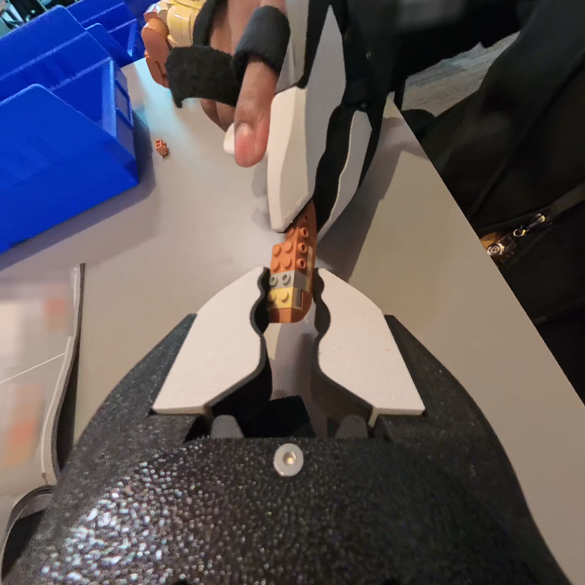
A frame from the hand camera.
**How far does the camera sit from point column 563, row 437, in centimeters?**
It's roughly 11.4 centimeters from the lens.

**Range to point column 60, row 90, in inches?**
About 12.8 inches from the camera.

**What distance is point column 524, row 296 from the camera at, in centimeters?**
It's roughly 15.9 centimeters from the lens.

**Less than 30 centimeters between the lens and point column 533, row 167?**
yes

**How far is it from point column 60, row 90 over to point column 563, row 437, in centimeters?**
Close to 58.8 centimeters.

